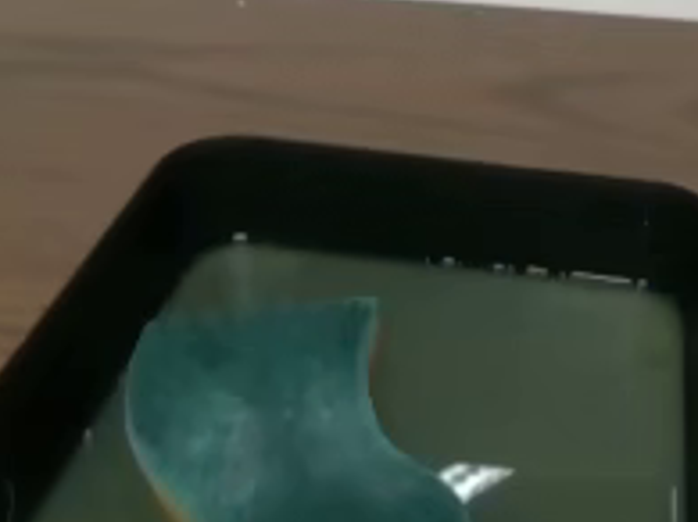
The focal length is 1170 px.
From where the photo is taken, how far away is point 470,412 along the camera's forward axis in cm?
34.5

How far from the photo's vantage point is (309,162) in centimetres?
39.9

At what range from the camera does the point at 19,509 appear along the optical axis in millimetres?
317

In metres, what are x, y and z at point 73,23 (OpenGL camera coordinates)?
(-0.133, 0.118, -0.586)

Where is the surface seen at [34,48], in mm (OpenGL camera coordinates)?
(-146, 101, -563)

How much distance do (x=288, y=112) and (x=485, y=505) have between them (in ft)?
0.784

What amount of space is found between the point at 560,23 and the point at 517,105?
94 millimetres

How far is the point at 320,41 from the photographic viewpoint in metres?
0.567

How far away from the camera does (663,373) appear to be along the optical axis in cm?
35.4

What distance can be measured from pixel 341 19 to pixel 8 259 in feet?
0.767

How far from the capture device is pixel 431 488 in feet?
0.927

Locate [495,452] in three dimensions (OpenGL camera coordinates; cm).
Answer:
(4.3, -5.4, -33.1)

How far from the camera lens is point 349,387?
0.312m

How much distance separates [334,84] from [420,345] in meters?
0.192

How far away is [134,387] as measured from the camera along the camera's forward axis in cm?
32.1

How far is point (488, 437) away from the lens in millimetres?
337
